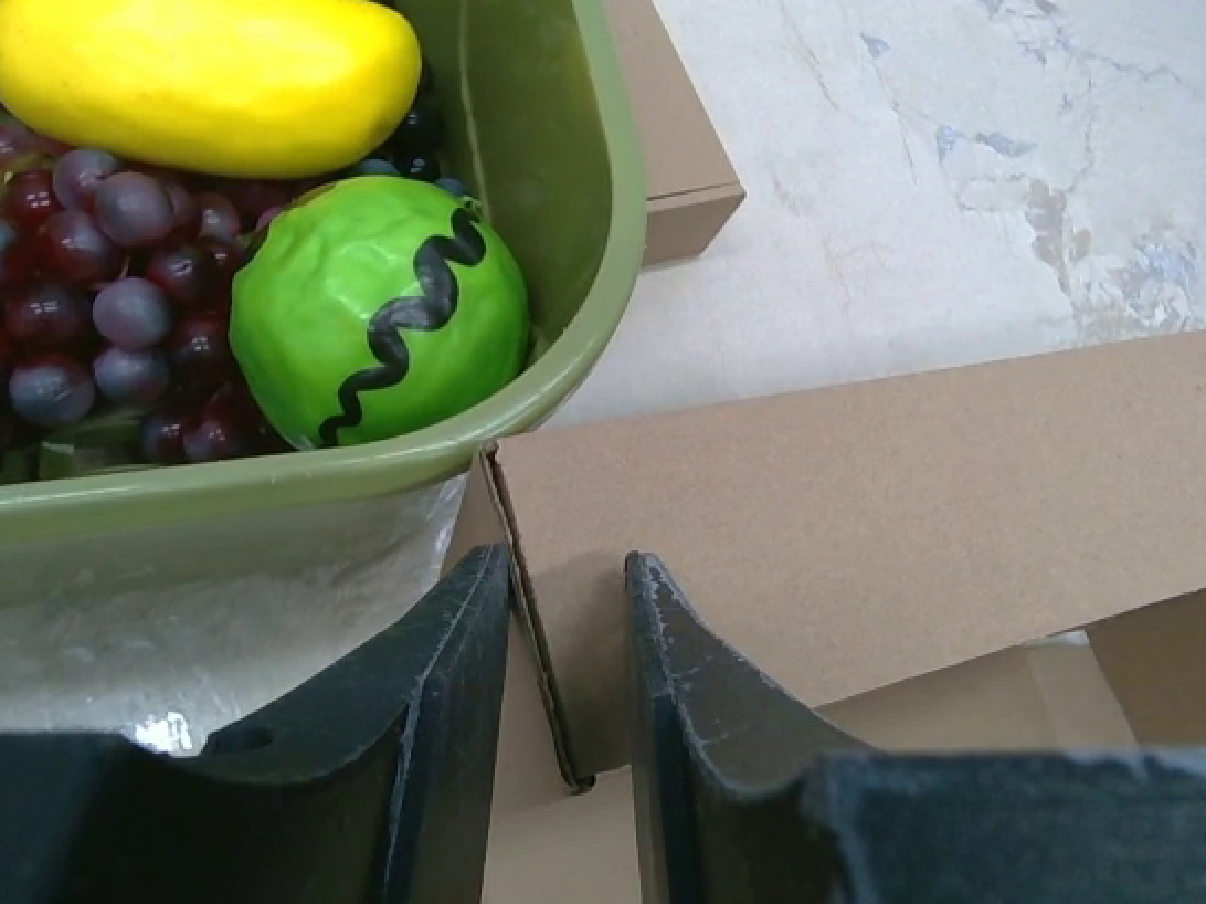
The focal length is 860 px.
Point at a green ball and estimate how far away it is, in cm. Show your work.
Position in the image: (381, 308)
Edges: (242, 366), (506, 248)
Span in the image = √((506 - 242)² + (366 - 248)²) = 289 px
True span ≈ 7.5 cm
Depth = focal length × true span / span in the image = 860 × 7.5 / 289 = 22.3 cm
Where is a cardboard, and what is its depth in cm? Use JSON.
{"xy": [694, 188], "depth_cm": 35.1}
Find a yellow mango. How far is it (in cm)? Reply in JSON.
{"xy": [153, 49], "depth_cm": 23.4}
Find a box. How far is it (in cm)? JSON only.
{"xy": [886, 535], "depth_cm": 16.4}
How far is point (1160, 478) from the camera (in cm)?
18.6
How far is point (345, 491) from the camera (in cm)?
15.8
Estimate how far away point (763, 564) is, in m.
0.155
